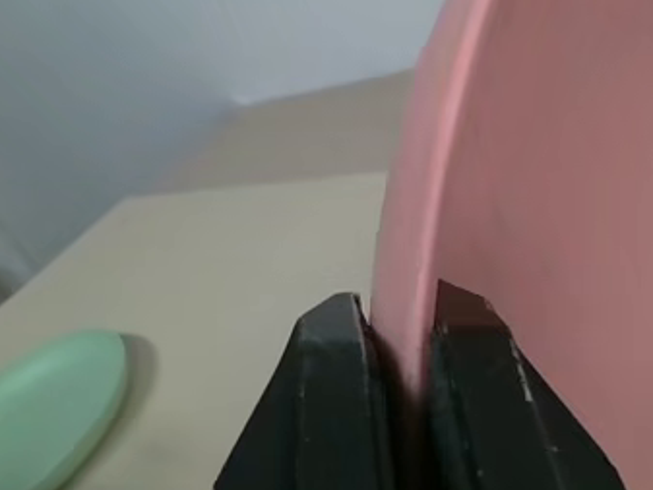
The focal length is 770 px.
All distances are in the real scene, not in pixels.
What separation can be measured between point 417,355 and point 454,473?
14mm

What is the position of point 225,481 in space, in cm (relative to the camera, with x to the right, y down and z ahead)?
(-0.9, 2.0, 6.5)

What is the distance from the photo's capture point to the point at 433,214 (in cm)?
7.7

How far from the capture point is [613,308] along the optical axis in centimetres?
13.6

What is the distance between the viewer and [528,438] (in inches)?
2.60

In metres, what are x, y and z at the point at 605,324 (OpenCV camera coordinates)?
(0.049, 0.014, 0.135)

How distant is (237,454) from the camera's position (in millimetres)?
67

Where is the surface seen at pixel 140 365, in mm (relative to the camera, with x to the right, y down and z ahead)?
(-137, 88, 558)

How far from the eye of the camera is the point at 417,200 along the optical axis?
0.08m

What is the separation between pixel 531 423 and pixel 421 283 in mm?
17

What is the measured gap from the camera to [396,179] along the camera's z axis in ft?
0.28

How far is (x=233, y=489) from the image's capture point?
0.211 ft

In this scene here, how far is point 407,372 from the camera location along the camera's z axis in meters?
0.08

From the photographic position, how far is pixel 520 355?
0.07 metres
